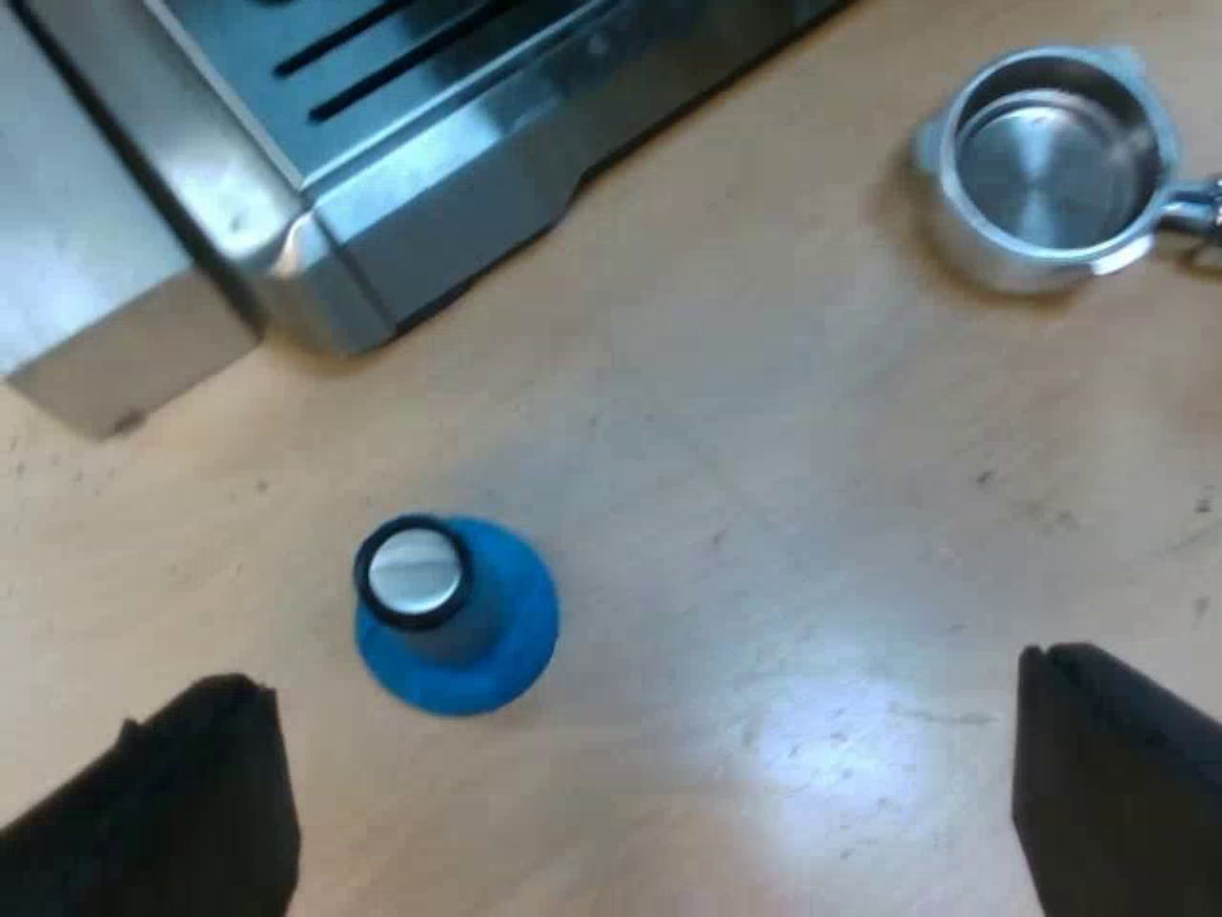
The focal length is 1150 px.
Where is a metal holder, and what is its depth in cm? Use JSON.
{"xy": [1054, 169], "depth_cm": 31.6}
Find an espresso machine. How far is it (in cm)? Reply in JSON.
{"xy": [440, 136], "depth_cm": 27.7}
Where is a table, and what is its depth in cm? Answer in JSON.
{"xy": [820, 516], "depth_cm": 30.8}
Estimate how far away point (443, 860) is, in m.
0.28
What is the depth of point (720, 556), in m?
0.30
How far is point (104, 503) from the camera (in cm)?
30.7
